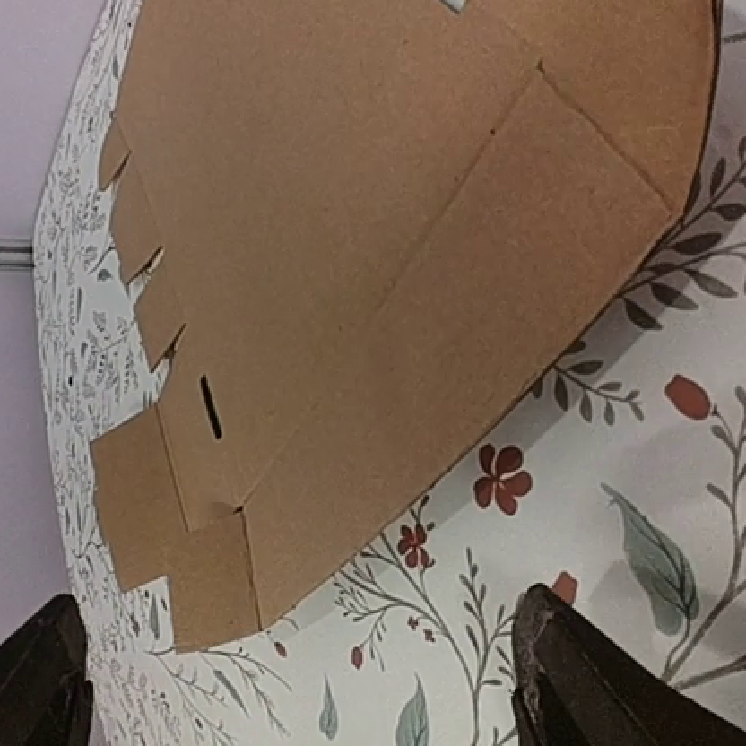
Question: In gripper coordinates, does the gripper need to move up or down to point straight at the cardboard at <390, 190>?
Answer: up

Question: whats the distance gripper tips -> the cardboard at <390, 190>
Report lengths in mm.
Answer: 105

